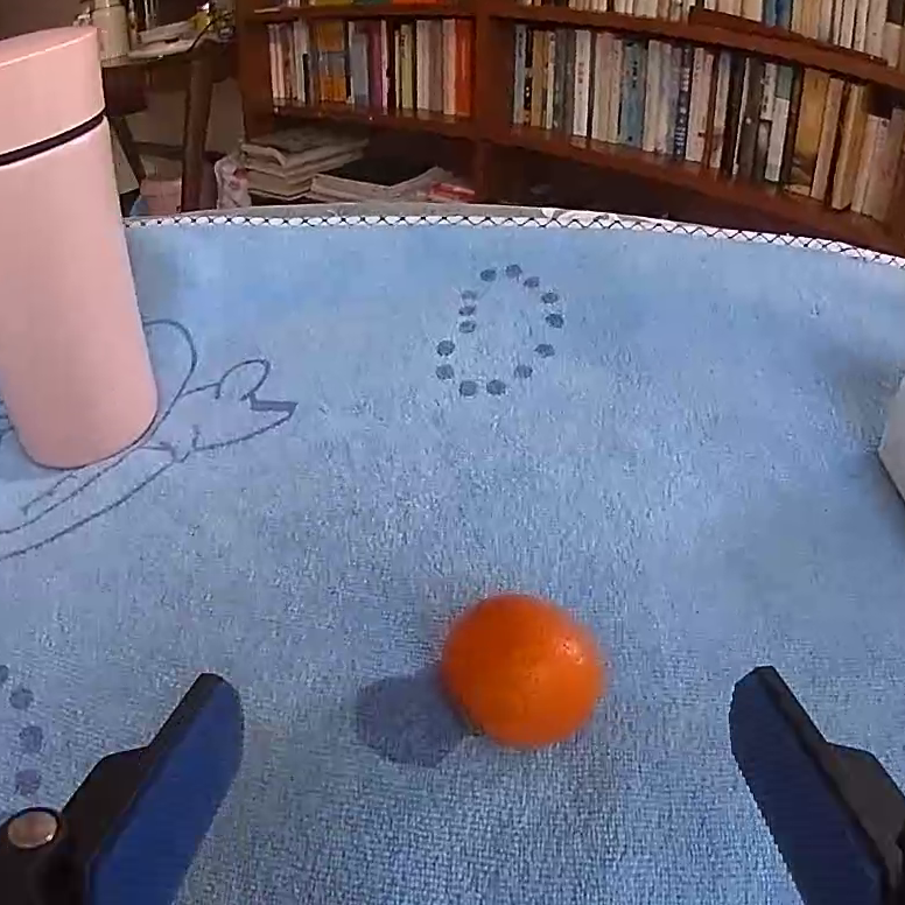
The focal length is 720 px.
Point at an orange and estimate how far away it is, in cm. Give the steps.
Location: (523, 671)
Edge pixels: (465, 612), (579, 726)
Apparent span = sqrt((579 - 465)^2 + (726 - 612)^2) = 161 px
Real span: about 3.7 cm
Distance from the camera = focal length * real span / apparent span = 720 * 3.7 / 161 = 16.5 cm
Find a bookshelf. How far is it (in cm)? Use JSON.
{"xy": [516, 165], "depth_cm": 135.6}
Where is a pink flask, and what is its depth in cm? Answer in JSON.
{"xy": [11, 112], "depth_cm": 15.6}
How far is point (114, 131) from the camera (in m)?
2.362
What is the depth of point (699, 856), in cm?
14.6
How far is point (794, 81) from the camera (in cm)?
93.0
